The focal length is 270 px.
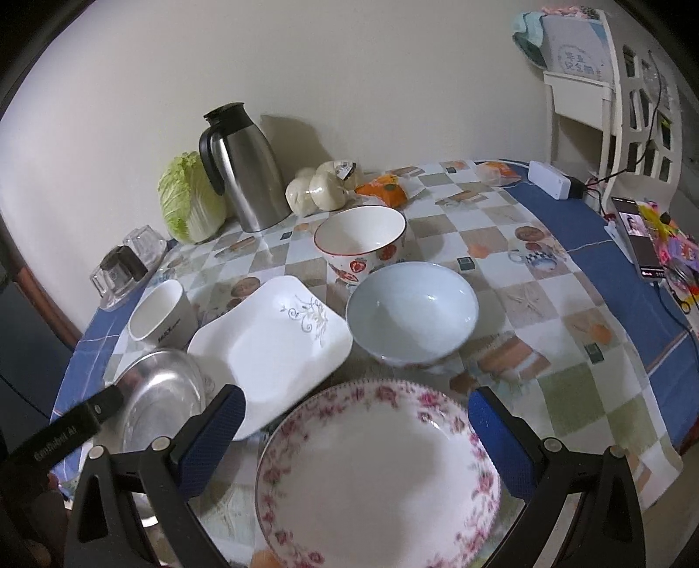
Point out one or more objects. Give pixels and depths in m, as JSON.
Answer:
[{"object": "rose-patterned plate", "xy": [376, 476], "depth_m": 0.176}, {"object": "pale blue bowl", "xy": [413, 311], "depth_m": 0.261}, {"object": "white square plate", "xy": [271, 344], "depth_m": 0.288}, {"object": "white box", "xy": [550, 180], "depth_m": 0.387}, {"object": "strawberry bowl", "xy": [360, 241], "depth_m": 0.368}, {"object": "cabbage", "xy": [191, 196], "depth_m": 0.447}]

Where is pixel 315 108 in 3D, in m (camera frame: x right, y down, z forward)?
(-0.084, -0.433, 0.459)

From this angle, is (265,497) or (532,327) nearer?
(265,497)

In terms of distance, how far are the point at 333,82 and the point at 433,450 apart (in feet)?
2.11

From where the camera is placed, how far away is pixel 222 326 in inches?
11.88

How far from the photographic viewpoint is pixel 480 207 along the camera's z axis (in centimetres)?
39.9

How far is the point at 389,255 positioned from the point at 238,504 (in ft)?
0.97

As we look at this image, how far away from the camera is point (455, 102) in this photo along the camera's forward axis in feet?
1.47

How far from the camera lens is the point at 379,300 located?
0.858ft

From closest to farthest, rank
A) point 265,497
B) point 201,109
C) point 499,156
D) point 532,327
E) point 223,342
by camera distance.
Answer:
point 265,497 < point 532,327 < point 223,342 < point 201,109 < point 499,156

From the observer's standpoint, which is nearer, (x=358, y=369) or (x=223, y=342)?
(x=358, y=369)

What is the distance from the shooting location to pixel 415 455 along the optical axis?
0.593 feet

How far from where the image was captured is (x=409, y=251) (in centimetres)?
35.6

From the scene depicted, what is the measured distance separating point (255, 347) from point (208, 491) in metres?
0.17

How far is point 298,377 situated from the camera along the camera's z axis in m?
0.25

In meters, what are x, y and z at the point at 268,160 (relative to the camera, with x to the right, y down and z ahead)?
(-0.167, -0.286, 0.445)

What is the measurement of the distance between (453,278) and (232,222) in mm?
554

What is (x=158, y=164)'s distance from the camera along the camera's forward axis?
1.582ft
